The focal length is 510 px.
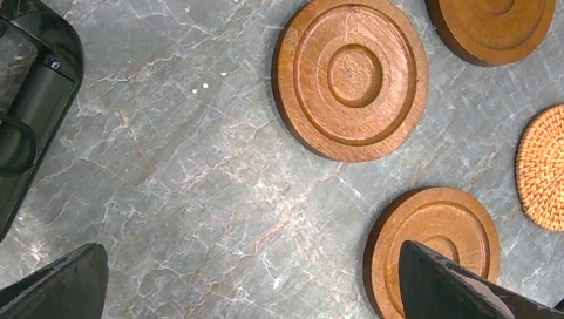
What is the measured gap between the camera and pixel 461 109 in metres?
0.375

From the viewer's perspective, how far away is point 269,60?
31.9cm

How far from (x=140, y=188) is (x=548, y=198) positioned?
0.310 metres

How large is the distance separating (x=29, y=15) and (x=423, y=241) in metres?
0.280

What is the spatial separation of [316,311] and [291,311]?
0.058 feet

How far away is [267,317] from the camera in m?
0.322

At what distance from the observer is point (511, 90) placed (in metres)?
0.392

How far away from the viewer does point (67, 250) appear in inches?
10.86

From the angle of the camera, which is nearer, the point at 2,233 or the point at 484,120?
the point at 2,233

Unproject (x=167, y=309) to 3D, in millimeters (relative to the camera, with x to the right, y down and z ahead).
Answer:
(-69, 90, 297)

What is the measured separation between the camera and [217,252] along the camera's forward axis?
30.9cm

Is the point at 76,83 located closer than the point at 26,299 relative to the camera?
No

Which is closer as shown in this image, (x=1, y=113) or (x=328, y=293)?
(x=1, y=113)

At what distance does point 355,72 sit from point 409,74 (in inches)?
1.56

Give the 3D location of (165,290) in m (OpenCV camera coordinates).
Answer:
(-0.070, 0.079, 0.297)

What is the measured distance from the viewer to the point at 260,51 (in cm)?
31.7

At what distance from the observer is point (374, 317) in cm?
35.2

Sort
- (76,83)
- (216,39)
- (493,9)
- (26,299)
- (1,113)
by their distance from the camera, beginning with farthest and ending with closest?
(493,9) > (216,39) > (76,83) > (1,113) > (26,299)

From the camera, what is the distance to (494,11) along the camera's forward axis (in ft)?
1.232

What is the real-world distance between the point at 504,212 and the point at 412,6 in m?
0.170

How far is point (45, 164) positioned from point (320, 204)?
6.67 inches

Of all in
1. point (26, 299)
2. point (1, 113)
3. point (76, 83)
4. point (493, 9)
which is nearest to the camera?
point (26, 299)

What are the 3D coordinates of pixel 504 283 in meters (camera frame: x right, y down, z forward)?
(0.172, 0.096, 0.395)
